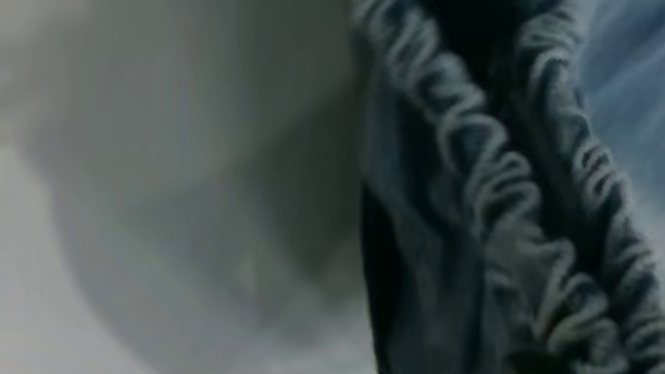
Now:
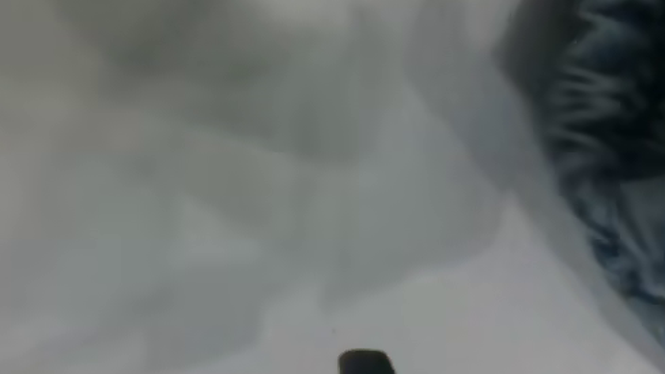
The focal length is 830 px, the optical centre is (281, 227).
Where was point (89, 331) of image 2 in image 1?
out of view
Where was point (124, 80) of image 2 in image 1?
out of view
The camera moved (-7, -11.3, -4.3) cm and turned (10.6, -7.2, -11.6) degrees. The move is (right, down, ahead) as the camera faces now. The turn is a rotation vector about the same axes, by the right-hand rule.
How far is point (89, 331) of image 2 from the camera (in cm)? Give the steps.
Match in image 1: out of view, so can't triangulate
Depth by eye ≈ 14.6 cm
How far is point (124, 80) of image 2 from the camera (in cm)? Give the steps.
Match in image 1: out of view, so can't triangulate
Depth by eye ≈ 13.1 cm
